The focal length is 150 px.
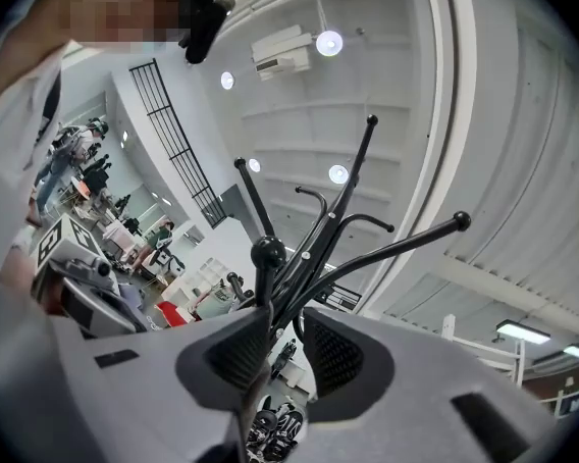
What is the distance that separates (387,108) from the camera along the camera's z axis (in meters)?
2.620

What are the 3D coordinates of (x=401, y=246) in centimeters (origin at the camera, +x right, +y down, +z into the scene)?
(12.2, 1.6, 14.9)

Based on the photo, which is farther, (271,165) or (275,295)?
(271,165)

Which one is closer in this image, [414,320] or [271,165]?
[414,320]

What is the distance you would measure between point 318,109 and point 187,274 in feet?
19.910

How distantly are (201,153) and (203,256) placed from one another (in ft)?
11.648

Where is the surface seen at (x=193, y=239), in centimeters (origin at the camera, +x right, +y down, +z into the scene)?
(-386.6, 30.7, 554.1)

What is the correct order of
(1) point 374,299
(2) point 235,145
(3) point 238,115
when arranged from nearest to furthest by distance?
1. (1) point 374,299
2. (3) point 238,115
3. (2) point 235,145

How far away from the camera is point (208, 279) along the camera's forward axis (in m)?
3.948

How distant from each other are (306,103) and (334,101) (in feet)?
2.618

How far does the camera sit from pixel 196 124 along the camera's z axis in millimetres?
3960

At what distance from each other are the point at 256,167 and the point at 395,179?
4.499 meters

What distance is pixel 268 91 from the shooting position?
3.570m

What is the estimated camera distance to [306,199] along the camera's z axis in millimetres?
5981

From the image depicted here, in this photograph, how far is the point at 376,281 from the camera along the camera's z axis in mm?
2154

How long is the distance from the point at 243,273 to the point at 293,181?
3771 millimetres

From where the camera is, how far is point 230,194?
6251 millimetres

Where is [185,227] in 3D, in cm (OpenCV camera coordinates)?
(-371.2, -13.1, 481.5)

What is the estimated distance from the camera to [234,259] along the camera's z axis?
4488mm

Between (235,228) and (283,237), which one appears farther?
(283,237)

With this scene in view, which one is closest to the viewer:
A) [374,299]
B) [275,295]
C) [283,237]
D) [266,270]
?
[266,270]

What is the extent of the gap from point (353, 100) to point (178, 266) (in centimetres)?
678.1

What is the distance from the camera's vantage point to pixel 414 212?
1.176 meters
